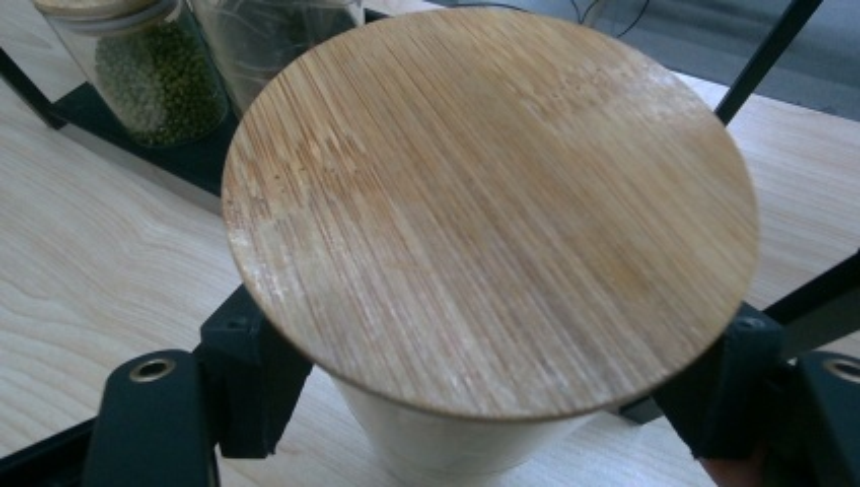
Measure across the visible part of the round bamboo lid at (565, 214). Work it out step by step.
Real size ~ 7.6 cm
Endpoints: (224, 214), (755, 214)
Size in the image = 755 - 224 = 531 px
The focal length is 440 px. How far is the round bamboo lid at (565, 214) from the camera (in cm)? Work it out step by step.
Depth = focal length * real size / size in the image = 440 * 7.6 / 531 = 6.3 cm
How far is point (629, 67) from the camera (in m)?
0.08
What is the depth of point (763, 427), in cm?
7.0
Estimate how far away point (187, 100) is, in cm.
25.3
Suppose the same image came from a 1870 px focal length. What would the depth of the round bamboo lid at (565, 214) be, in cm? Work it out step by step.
Depth = focal length * real size / size in the image = 1870 * 7.6 / 531 = 26.8 cm
